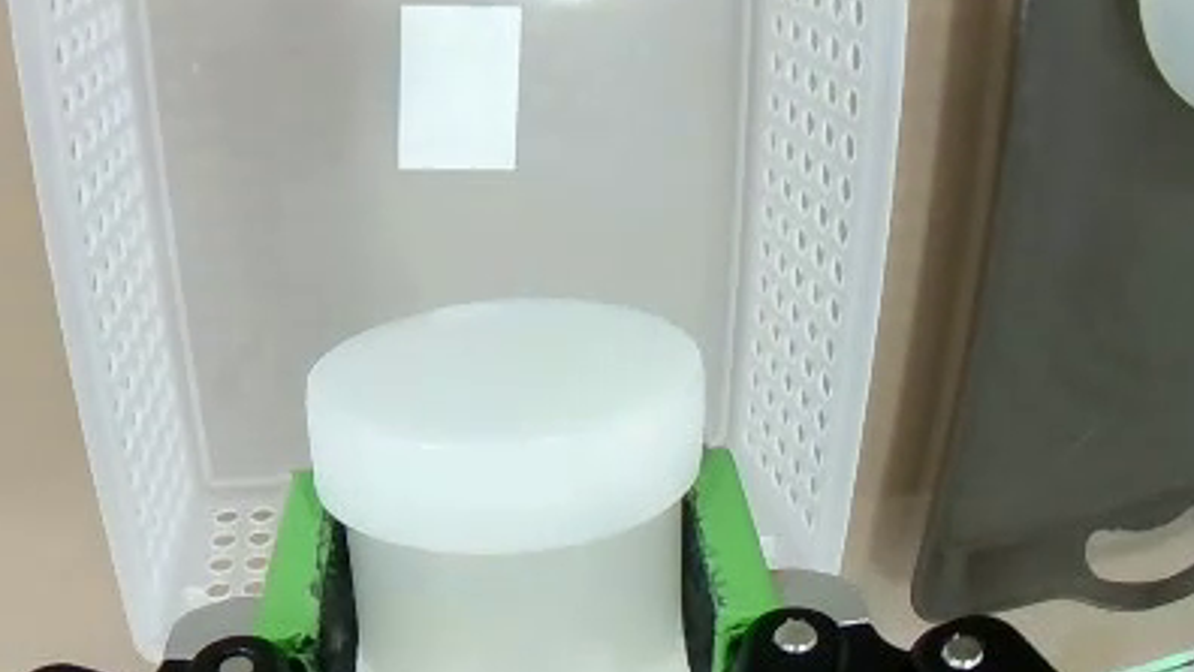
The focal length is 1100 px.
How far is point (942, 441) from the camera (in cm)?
38.7
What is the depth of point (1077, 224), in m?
0.36
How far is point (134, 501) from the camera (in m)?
0.28
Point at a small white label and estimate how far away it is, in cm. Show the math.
Location: (459, 49)
Opposite edges: (459, 7), (459, 170)
Apparent size = 170 − 7 = 163 px
True size ≈ 4.9 cm
Depth = focal length × true size / apparent size = 1100 × 4.9 / 163 = 33.1 cm
